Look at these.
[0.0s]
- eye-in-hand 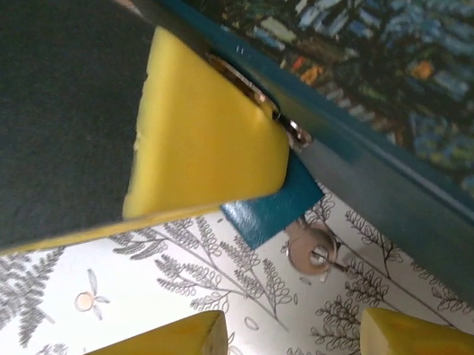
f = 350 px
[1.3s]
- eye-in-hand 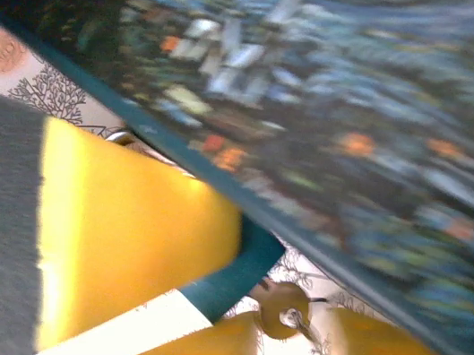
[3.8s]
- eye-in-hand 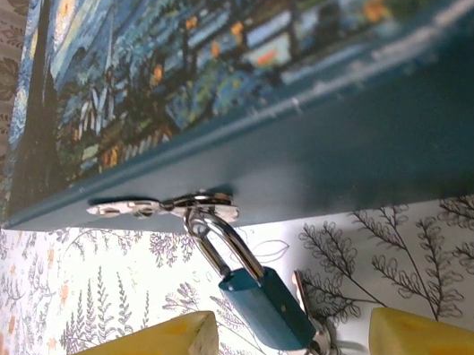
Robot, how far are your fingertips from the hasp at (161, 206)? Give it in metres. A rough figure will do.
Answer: Approximately 0.05 meters.
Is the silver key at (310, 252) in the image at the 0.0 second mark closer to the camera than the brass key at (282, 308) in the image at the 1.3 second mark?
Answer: No.
